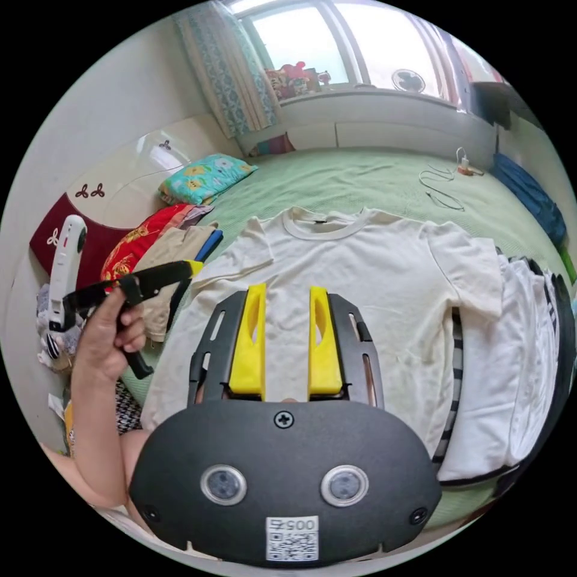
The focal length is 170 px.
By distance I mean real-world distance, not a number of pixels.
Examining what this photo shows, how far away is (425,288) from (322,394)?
235 millimetres

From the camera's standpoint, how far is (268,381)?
7.83 inches

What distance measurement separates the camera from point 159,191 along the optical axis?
63.5 centimetres

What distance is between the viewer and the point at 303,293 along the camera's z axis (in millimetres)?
258

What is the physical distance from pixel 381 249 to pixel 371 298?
0.344 ft

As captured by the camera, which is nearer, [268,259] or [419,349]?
[419,349]

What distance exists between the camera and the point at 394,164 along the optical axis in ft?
1.79

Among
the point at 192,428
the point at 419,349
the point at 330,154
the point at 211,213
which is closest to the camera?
the point at 192,428

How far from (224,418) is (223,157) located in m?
1.16

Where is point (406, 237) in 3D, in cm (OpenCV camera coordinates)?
(22.2, -10.3, 26.6)

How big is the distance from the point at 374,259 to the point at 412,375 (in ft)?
0.61

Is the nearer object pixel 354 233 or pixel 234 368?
pixel 234 368

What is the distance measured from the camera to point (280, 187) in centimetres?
55.5

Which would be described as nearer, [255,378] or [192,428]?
[192,428]

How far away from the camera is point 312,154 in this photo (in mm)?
829

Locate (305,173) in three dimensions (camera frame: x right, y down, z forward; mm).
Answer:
(62, -494, 604)

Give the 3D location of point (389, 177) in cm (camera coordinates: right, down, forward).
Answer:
(36.6, -41.9, 46.9)

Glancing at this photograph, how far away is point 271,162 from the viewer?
2.903ft

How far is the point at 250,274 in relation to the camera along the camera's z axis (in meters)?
0.31

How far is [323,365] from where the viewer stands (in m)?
0.07

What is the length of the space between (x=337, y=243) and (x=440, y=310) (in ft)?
0.68

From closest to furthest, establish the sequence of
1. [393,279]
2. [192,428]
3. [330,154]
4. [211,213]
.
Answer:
1. [192,428]
2. [393,279]
3. [211,213]
4. [330,154]

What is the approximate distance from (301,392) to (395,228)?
334mm
